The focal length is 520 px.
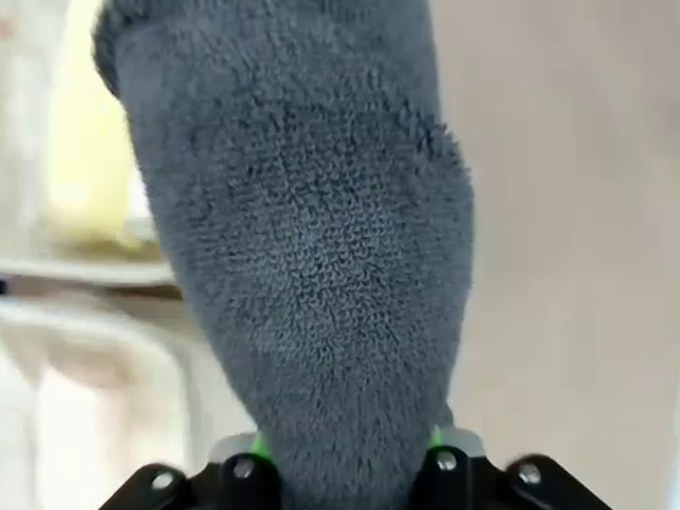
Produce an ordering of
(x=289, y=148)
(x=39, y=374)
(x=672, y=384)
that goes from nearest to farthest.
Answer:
(x=289, y=148) < (x=672, y=384) < (x=39, y=374)

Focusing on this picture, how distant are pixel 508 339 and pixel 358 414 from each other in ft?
0.907

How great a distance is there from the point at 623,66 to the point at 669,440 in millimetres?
286

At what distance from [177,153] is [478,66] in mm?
318

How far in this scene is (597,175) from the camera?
1.118 ft

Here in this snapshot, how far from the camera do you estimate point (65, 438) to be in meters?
0.338

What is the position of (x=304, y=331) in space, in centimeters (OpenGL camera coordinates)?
(-0.7, -1.4, -9.7)

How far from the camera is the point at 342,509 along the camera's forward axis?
0.335 ft

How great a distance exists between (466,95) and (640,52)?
148 millimetres

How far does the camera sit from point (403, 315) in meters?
0.098

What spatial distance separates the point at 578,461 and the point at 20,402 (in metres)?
0.443

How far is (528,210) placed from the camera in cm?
35.0

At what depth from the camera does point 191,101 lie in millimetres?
93

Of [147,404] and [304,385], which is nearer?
[304,385]

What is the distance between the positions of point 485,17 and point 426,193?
32.7 cm

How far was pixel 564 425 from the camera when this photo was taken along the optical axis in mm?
339

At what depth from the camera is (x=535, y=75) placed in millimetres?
351

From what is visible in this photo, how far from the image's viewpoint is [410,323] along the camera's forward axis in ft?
0.323

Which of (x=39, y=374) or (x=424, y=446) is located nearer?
(x=424, y=446)

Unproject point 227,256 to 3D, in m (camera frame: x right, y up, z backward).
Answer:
(-0.022, 0.000, -0.099)

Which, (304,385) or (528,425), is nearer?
(304,385)

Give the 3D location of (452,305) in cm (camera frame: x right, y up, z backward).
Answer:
(2.3, -1.0, -10.3)

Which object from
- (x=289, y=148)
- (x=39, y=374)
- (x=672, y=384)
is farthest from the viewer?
(x=39, y=374)
